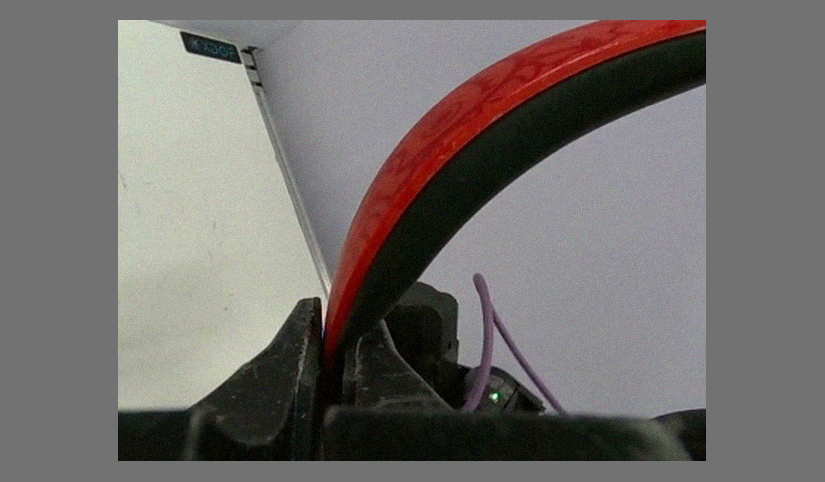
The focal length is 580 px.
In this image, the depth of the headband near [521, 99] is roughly 4.0 inches.
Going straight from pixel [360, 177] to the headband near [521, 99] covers 31.2 inches.
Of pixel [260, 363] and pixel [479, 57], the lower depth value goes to pixel [260, 363].
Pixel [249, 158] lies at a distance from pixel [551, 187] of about 16.4 inches.
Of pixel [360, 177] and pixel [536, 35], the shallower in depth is pixel [536, 35].
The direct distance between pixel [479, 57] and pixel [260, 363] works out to 29.3 inches.
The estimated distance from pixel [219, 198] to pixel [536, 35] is 18.0 inches.
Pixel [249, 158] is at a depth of 31.9 inches.
